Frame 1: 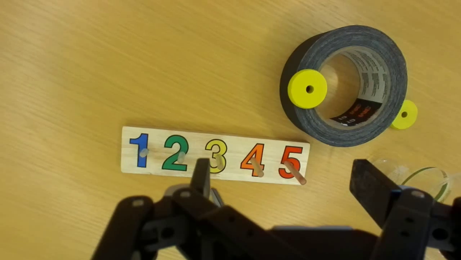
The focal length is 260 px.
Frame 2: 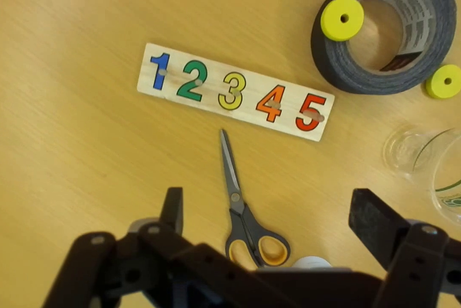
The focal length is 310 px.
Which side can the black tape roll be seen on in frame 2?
Right.
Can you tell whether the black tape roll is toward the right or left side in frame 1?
Right.
